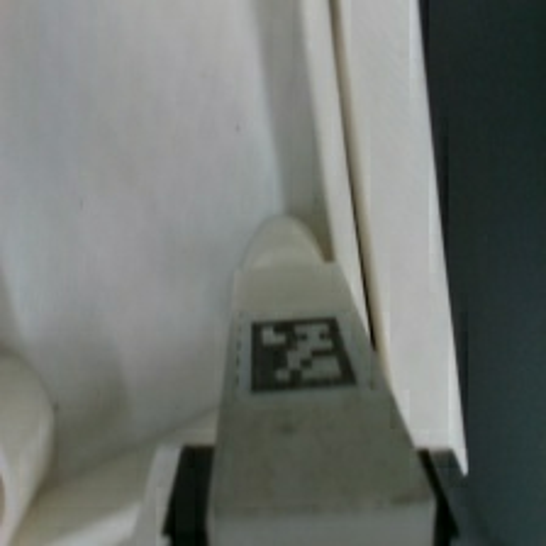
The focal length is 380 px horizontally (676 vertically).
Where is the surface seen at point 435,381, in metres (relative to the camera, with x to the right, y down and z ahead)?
(0.050, 0.020, 0.122)

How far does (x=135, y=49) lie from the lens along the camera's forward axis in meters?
0.133

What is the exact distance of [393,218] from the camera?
0.373 feet

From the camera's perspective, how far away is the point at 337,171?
0.366 feet

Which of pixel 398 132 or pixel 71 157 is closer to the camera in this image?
pixel 398 132

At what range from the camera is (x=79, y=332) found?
0.489 feet

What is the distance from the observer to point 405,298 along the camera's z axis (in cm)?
11.8

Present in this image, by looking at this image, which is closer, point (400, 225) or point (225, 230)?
point (400, 225)

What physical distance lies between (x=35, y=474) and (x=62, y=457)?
0.050ft

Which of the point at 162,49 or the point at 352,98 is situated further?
the point at 162,49

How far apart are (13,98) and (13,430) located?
0.067 metres

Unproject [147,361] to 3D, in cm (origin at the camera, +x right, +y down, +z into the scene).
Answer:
(-5.1, 2.1, 15.1)

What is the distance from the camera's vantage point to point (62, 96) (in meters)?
0.136

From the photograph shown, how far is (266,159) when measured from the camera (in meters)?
0.138

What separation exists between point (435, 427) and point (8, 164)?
0.157m

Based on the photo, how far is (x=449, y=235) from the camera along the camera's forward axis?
0.143 meters

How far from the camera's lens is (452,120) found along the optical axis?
0.136 m

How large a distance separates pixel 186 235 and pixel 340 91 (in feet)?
0.214

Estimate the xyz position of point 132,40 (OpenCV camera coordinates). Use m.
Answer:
(-0.049, -0.044, 0.133)
